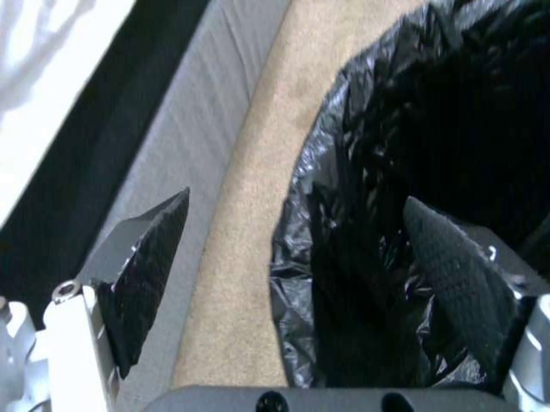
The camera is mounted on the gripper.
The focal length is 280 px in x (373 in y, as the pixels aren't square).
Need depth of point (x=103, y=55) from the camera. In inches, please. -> Depth: 11.0 in.
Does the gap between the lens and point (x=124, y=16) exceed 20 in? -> nope
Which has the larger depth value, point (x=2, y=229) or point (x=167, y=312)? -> Point (x=167, y=312) lies farther out.
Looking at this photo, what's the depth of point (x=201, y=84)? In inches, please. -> It's about 17.2 in away.
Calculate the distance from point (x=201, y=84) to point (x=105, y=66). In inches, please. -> approx 6.6 in
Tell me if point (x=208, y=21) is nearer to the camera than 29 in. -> yep
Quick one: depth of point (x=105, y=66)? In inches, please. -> About 11.1 in.
